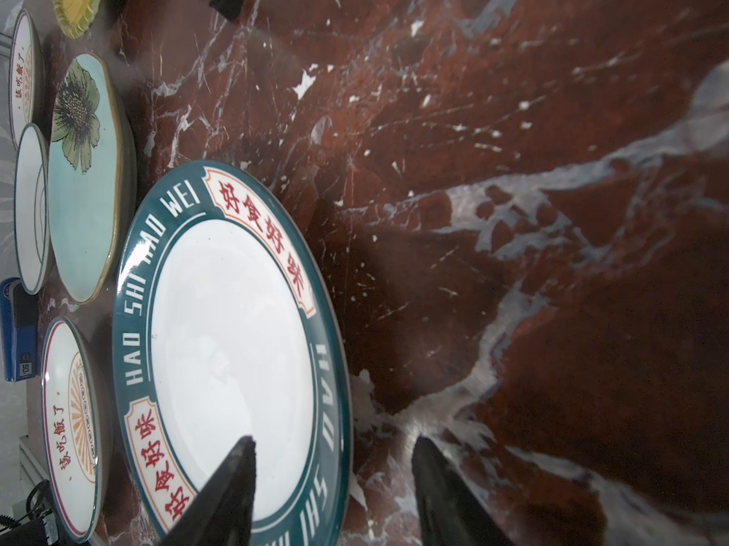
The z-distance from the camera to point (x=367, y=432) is 12 cm.
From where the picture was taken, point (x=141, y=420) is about 19 cm away.
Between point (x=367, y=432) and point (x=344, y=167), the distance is 10 cm.
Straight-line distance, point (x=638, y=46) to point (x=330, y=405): 12 cm.
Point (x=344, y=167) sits 13 cm from the camera.
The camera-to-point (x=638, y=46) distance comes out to 8 cm.
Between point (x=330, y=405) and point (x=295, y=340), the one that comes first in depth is point (x=330, y=405).
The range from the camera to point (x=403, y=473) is 11 cm.
